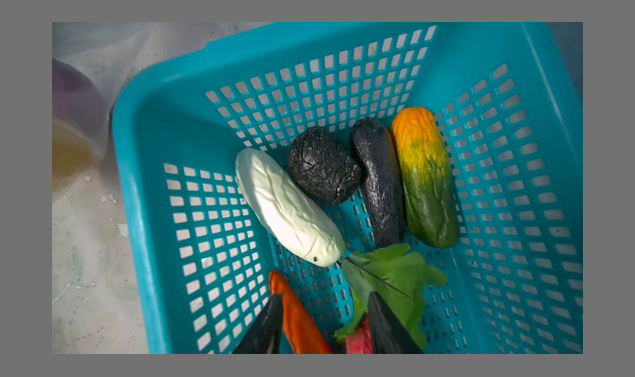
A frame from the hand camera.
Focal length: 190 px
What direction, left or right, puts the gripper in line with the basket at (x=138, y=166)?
left
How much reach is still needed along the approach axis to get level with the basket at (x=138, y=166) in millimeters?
approx. 43 mm
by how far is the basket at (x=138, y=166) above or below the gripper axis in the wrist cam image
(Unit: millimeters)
53 mm up
